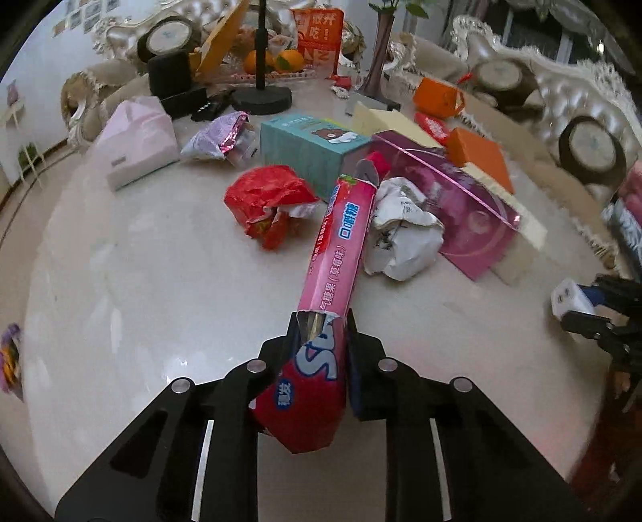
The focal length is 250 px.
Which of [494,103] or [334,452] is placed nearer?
[334,452]

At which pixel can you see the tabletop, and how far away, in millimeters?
(120, 301), 122 millimeters

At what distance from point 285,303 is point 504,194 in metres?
0.192

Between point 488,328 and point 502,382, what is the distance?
4.0cm

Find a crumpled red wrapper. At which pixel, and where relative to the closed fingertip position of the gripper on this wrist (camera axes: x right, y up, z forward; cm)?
(269, 201), offset (-3.0, 7.0, 1.1)

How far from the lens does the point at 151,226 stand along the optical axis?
16.3 centimetres

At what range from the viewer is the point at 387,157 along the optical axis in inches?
6.61

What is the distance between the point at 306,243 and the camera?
0.167 m

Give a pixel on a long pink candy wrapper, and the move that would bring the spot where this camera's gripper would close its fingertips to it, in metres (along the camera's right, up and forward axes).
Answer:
(341, 249), offset (0.010, 0.040, -0.020)

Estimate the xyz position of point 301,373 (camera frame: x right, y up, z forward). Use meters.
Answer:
(-0.006, -0.036, 0.074)

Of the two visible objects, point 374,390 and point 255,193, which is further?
point 255,193

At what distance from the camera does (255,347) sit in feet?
0.392

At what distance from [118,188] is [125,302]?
15.2 cm

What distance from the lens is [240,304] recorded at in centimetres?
13.4

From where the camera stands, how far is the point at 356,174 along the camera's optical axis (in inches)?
5.27

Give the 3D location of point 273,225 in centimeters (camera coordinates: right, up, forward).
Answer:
(-2.9, 2.2, 14.8)

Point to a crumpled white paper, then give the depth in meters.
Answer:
(401, 233), 0.135 meters

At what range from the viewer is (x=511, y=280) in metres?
0.158

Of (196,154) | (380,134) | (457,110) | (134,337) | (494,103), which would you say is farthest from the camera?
(494,103)

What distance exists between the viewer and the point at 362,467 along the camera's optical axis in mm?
85

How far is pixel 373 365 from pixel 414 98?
533mm
